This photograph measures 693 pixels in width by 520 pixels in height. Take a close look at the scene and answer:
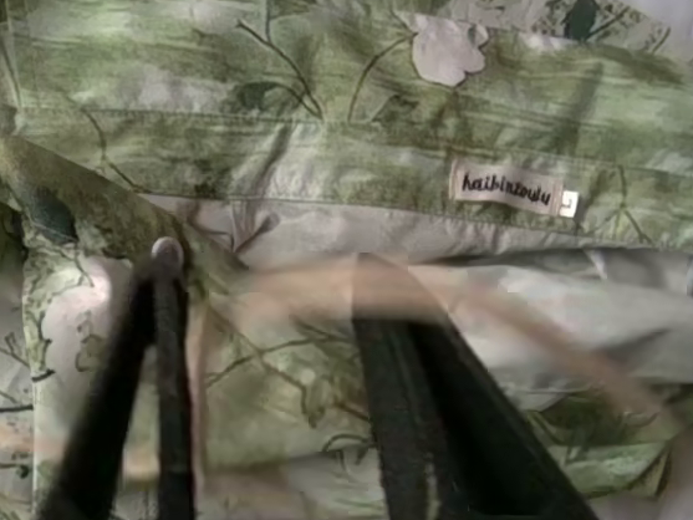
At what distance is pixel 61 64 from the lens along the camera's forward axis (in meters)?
0.279

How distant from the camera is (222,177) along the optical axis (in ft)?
0.962

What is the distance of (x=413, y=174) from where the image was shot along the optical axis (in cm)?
31.3

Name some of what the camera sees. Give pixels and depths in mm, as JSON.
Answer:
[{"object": "shirt", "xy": [284, 90], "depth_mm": 303}]

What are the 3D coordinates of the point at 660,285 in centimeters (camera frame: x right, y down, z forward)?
(12.8, 1.1, 35.9)

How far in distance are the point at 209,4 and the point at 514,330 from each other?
165 millimetres

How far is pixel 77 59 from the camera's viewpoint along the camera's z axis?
28.1 cm

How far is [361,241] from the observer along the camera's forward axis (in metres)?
0.305

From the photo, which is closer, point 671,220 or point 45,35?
point 45,35

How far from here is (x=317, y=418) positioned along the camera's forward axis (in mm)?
274

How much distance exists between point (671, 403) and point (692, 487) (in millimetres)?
68

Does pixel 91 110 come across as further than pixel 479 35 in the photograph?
No

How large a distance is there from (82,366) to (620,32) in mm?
254

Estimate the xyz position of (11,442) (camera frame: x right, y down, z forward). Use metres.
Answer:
(-0.106, 0.058, 0.237)

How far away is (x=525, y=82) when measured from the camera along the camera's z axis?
1.092ft

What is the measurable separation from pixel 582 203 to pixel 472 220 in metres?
0.050

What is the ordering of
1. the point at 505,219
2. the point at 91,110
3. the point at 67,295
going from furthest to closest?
the point at 505,219 > the point at 91,110 > the point at 67,295

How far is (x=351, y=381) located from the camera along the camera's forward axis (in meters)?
0.282
